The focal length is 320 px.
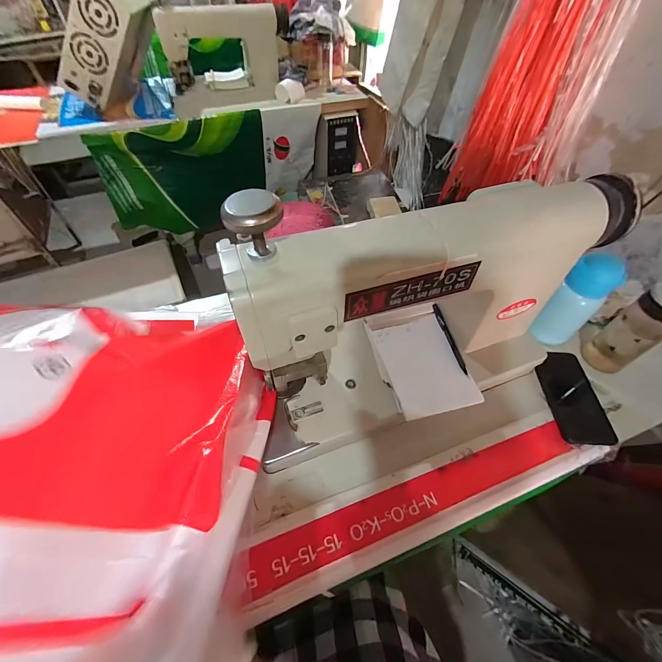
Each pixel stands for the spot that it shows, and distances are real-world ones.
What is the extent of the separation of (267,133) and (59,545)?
1.502 meters

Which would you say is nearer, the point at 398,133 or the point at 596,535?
the point at 596,535

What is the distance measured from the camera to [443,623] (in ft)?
2.808

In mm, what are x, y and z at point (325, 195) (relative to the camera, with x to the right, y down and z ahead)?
(-26, -612, 1439)

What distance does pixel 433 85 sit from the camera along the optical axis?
1132 mm

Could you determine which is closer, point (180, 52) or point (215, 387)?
point (215, 387)

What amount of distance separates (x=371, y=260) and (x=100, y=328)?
48.1 cm

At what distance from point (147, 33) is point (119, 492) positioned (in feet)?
5.522

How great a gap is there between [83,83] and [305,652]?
166.2cm

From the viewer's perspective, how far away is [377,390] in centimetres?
48.8

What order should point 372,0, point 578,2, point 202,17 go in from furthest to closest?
point 372,0 → point 202,17 → point 578,2

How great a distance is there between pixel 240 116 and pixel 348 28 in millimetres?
666

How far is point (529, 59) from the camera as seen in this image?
0.705 meters

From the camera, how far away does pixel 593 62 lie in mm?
659

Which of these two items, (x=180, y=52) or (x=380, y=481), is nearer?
(x=380, y=481)

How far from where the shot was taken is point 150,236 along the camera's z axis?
5.409ft

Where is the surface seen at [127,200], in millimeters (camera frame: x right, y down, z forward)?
(-902, -577, 1411)

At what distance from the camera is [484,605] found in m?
0.868

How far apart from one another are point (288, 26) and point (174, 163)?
0.739 meters

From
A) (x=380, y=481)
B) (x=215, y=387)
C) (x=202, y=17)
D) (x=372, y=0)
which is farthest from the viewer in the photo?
(x=372, y=0)

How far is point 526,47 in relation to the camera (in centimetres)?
69.6

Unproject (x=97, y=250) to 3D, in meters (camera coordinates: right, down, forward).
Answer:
(-1.280, -0.441, 1.742)

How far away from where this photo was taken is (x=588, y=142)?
2.512ft
